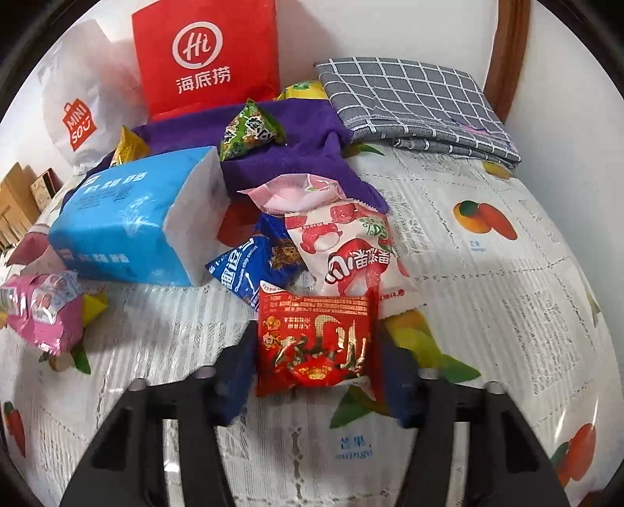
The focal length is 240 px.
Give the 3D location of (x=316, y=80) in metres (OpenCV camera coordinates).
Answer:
(-0.002, -0.348, 0.354)

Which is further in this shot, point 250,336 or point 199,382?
point 250,336

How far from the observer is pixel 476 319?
0.13 m

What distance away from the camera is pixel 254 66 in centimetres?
25.6

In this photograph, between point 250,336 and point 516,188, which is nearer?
point 250,336

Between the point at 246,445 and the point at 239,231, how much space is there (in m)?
0.14

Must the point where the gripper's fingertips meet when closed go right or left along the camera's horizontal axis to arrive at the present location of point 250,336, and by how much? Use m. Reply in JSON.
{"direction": "left", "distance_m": 0.030}

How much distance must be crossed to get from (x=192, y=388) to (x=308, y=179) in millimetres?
133

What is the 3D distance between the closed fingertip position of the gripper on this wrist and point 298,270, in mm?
40

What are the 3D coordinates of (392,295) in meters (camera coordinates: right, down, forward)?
(0.043, 0.017, 0.130)

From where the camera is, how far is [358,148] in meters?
0.25

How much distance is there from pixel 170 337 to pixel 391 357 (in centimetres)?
12.2

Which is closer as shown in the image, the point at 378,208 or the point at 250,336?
the point at 250,336

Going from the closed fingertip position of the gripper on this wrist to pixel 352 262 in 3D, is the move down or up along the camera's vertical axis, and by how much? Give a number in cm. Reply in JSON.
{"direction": "up", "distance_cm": 3.8}

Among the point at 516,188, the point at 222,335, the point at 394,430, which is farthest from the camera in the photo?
the point at 516,188

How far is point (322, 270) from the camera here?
128 mm

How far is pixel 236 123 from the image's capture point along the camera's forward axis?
216 millimetres

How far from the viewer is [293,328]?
9.8 centimetres

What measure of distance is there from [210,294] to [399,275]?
0.12 meters

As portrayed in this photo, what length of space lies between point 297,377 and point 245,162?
0.16m

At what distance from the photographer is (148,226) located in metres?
0.10

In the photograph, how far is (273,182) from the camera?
0.499 feet

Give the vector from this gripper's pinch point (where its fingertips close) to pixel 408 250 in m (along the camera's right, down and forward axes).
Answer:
(0.064, -0.047, 0.033)

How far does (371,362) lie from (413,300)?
2.08 inches

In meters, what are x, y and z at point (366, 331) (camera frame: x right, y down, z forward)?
(0.022, 0.029, 0.101)

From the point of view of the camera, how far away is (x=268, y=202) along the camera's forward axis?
0.15 metres

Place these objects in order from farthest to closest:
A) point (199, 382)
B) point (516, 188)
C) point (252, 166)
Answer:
1. point (516, 188)
2. point (252, 166)
3. point (199, 382)
